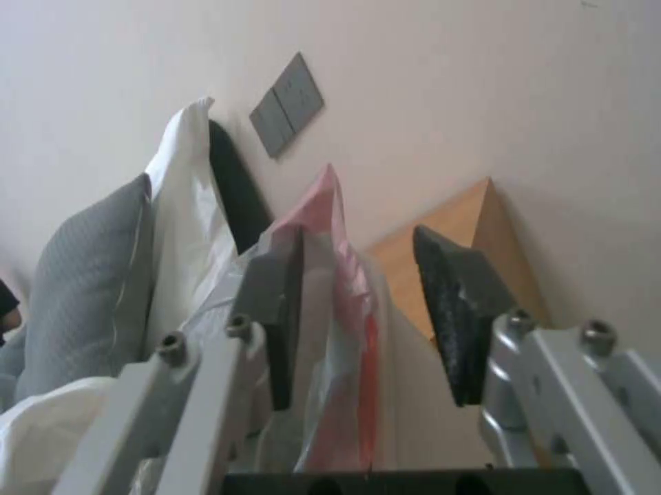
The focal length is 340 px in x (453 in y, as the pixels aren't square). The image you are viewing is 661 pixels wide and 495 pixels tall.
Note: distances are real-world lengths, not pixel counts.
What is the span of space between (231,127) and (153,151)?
0.32m

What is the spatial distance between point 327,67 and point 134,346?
55.5 cm

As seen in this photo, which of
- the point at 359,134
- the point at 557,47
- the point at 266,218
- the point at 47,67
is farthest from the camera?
the point at 47,67

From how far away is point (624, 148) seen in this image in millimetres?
471

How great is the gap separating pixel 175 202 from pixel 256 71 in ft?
0.91

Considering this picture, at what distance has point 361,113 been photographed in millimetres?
634

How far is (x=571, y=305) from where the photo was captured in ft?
1.90

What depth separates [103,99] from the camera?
3.182 ft

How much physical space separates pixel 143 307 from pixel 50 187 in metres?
1.01

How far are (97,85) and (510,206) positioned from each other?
1.10 metres

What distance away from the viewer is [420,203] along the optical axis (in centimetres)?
63.9

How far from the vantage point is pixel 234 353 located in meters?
0.08

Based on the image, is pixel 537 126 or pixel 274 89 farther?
pixel 274 89

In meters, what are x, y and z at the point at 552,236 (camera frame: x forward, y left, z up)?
(0.554, -0.368, 0.011)

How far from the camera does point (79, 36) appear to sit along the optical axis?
3.001 feet

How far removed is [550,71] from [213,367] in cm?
57.2

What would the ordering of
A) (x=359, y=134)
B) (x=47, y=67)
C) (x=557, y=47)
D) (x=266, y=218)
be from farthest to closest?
(x=47, y=67) → (x=266, y=218) → (x=359, y=134) → (x=557, y=47)

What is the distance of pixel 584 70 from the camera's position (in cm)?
46.3

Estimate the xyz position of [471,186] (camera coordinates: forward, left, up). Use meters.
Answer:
(0.581, -0.243, 0.078)

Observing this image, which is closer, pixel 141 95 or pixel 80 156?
pixel 141 95

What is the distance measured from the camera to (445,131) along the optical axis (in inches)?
22.63

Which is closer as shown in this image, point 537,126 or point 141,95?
point 537,126

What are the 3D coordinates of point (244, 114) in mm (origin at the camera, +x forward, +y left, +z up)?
(762, 201, 226)
